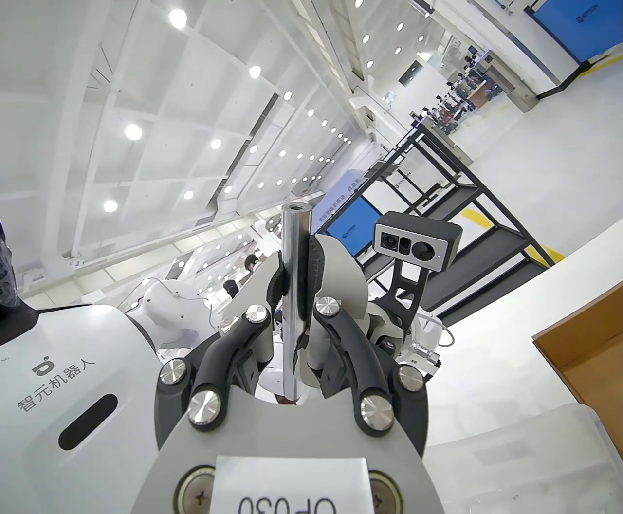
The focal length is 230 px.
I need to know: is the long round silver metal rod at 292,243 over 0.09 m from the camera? Yes.
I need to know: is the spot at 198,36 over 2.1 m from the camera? Yes.
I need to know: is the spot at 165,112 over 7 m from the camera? No.
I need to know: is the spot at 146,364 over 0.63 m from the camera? No.
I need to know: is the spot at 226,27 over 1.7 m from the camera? Yes.
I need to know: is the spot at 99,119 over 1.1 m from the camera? Yes.
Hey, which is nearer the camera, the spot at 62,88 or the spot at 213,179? The spot at 62,88.
